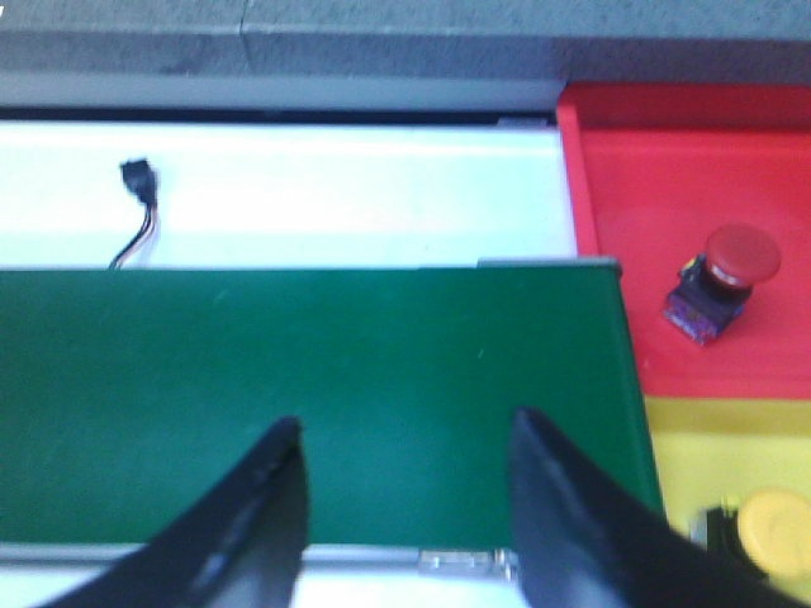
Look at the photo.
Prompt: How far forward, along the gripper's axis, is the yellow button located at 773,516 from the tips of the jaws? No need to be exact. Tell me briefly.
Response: It's 12cm.

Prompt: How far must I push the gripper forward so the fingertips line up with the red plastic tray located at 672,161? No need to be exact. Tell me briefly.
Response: 37cm.

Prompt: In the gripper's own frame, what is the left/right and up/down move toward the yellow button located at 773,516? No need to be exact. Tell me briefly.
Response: 15cm to the right and 11cm down in the tool frame.

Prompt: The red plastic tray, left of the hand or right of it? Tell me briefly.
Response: Right for the red plastic tray.

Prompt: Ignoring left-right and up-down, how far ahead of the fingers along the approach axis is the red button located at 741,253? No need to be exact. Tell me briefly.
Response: 22cm along the approach axis.

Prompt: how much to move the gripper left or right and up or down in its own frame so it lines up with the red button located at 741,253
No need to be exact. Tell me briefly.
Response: You'd move 18cm to the right and 3cm down.

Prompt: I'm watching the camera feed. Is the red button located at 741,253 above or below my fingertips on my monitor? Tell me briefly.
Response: In the image, the red button located at 741,253 is above the fingertips.

